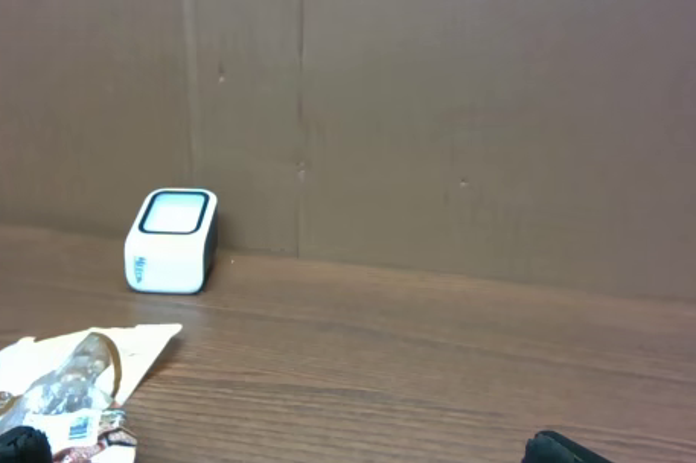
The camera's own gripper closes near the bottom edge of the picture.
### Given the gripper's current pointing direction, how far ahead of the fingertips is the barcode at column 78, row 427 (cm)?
That'd be 17.0 centimeters.

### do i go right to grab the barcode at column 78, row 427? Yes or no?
no

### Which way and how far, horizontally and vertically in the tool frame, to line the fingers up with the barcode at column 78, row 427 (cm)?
Shift 13.5 centimeters to the left and 14.7 centimeters down.

